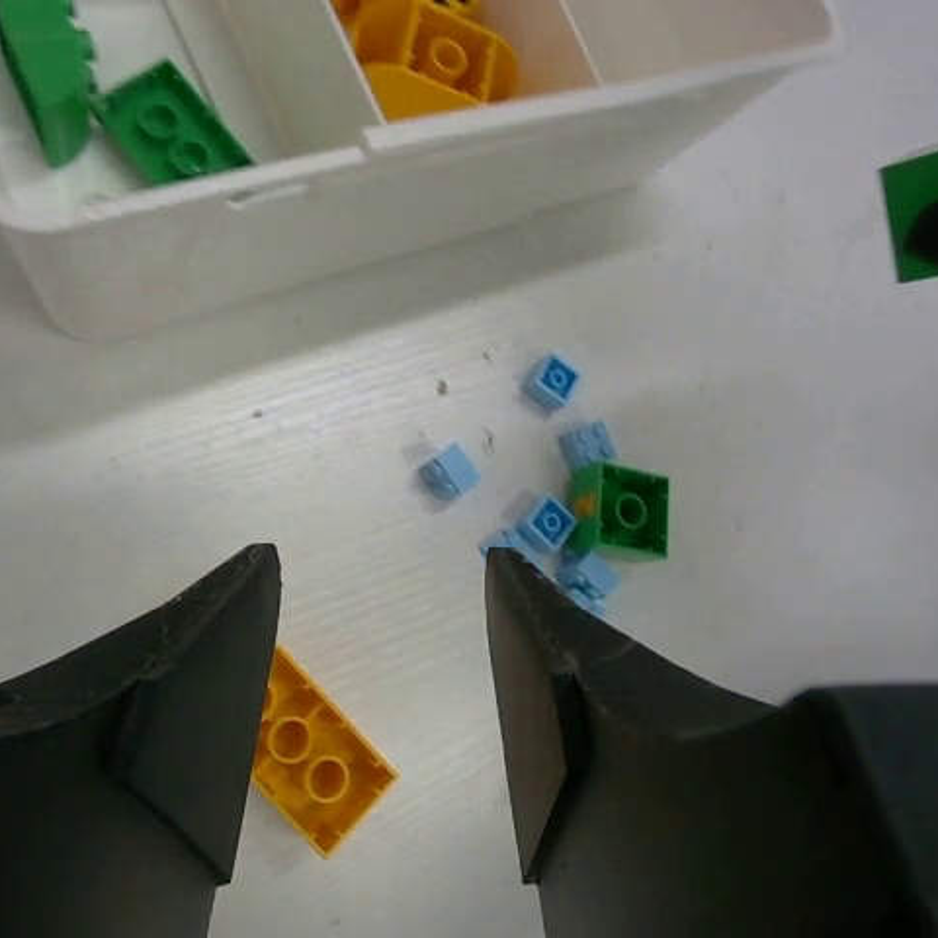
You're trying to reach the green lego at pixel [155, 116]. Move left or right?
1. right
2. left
2.

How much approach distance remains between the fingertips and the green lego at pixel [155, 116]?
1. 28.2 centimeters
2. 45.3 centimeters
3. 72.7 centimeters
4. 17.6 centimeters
4.

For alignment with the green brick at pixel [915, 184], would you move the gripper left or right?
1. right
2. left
1.

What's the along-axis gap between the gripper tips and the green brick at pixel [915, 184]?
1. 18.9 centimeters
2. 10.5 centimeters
2.

